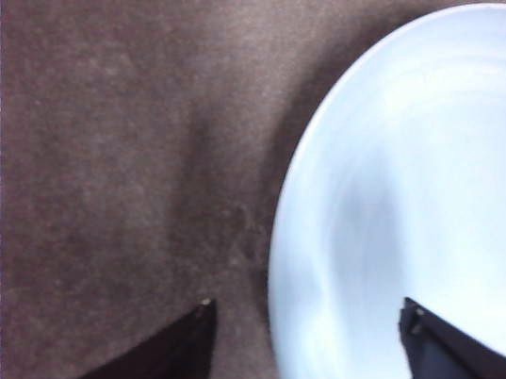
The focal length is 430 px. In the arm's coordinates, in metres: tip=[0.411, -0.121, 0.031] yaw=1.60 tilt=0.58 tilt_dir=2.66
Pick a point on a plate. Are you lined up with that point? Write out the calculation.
Plate: pixel (443, 188)
Spot straight below the gripper: (303, 312)
Gap right in the image ≈ 0.060 m
Gap up in the image ≈ 0.047 m
Image right, in the arm's axes = (cos(yaw), sin(yaw)) = (cos(1.60), sin(1.60)) = (-0.029, 1.000)
Image up, in the arm's axes = (-sin(yaw), cos(yaw)) = (-1.000, -0.029)
Move = gap right × image right + gap up × image up = 0.060 × (-0.029, 1.000) + 0.047 × (-1.000, -0.029) = (-0.049, 0.059) m
New position = tip + move = (0.411, -0.121) + (-0.049, 0.059) = (0.362, -0.062) m
Length of the move = √((-0.049)² + 0.059²) = 0.077 m
Lined up (within 0.02 m)? 0.077 ≥ 0.02, so no
